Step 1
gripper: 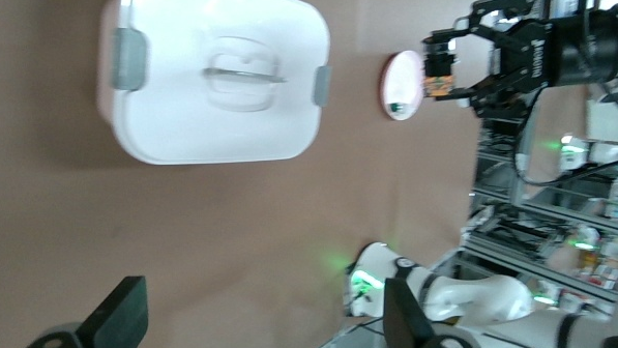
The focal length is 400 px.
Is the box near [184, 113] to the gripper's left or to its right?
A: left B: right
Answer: A
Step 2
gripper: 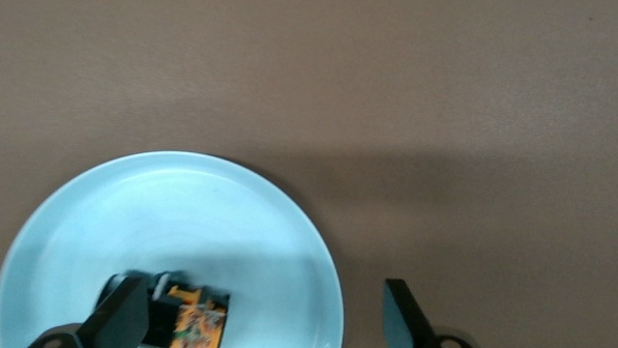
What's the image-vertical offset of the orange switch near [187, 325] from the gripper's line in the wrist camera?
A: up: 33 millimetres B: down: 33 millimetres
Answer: B
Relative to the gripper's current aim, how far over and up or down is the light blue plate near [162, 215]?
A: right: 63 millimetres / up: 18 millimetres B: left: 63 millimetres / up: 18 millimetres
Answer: B
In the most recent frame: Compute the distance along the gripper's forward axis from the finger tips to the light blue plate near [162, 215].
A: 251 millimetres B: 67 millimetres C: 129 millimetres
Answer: B
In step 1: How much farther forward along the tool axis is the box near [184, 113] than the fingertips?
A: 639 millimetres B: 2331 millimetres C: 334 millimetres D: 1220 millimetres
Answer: C
